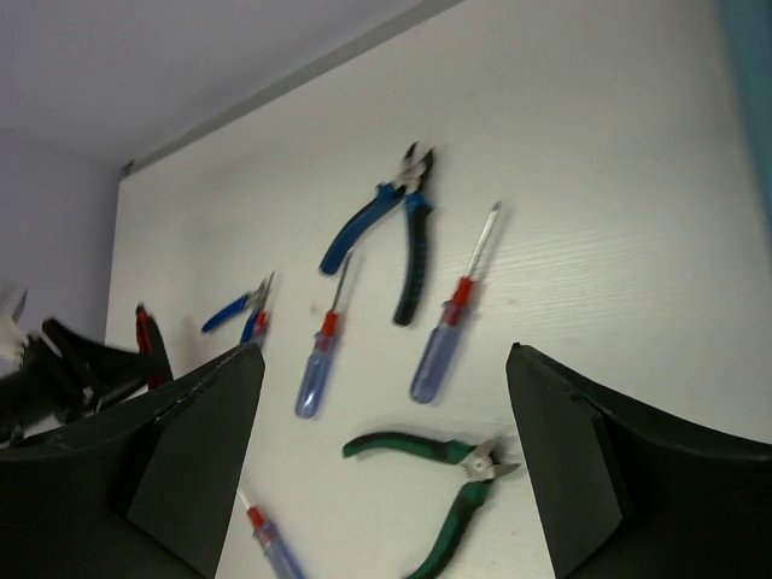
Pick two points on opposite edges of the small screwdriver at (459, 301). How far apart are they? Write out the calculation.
Actual span ≈ 16.4 cm
Endpoints: (419, 401), (500, 201)
Span in pixels = √((500 - 419)² + (401 - 201)²) = 216 px
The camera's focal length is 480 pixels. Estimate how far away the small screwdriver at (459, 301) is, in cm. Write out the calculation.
Depth = focal length · actual span / span in pixels = 480 · 16.4 / 216 = 36.4 cm
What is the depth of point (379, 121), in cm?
45.0
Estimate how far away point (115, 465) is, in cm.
7.1
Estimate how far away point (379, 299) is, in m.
0.419
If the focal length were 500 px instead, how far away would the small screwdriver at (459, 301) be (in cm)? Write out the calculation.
Depth = focal length · actual span / span in pixels = 500 · 16.4 / 216 = 38.0 cm
